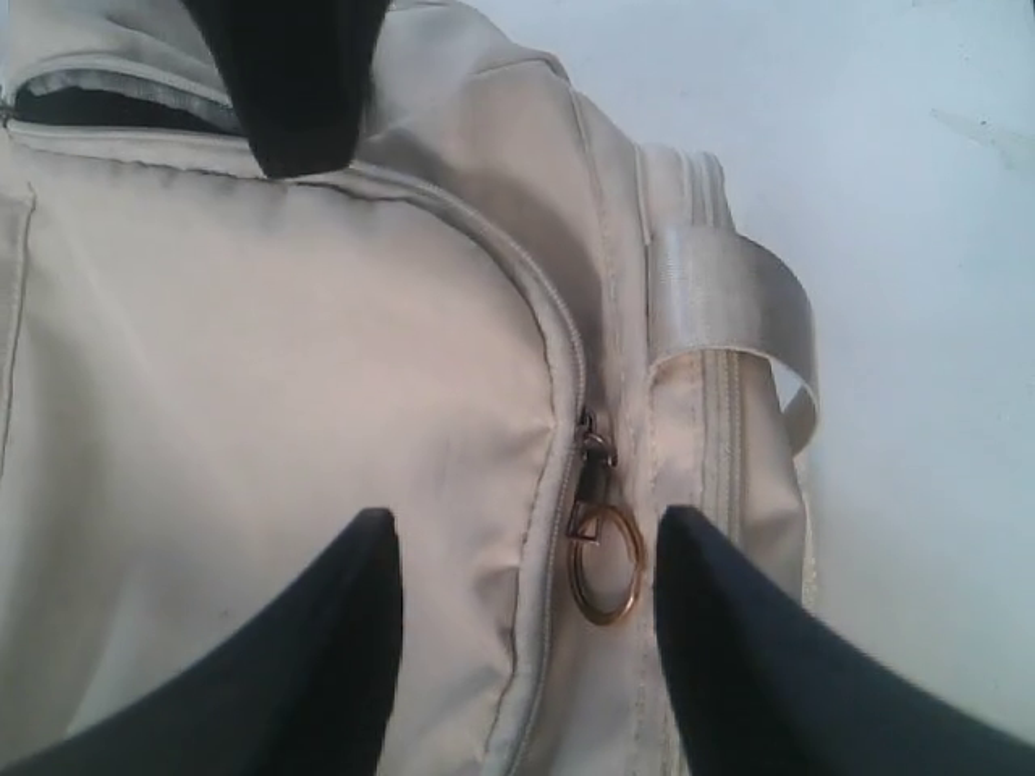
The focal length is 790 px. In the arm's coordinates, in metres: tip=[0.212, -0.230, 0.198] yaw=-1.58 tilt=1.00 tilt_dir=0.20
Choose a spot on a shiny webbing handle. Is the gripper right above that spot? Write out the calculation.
Shiny webbing handle: pixel (730, 293)
Going straight down, the gripper lands at: (693, 757)
Gap right in the picture ≈ 0.038 m
Gap up in the picture ≈ 0.085 m
Picture right, in the arm's axes = (cos(yaw), sin(yaw)) = (cos(-1.58), sin(-1.58)) = (-0.009, -1.000)
Picture up, in the arm's axes = (-sin(yaw), cos(yaw)) = (1.000, -0.009)
Move = gap right × picture right + gap up × picture up = 0.038 × (-0.009, -1.000) + 0.085 × (1.000, -0.009) = (0.085, -0.039) m
New position = tip + move = (0.212, -0.230) + (0.085, -0.039) = (0.297, -0.269) m
Length of the move = √(0.085² + (-0.039)²) = 0.094 m
Lined up (within 0.02 m)? 0.094 ≥ 0.02, so no
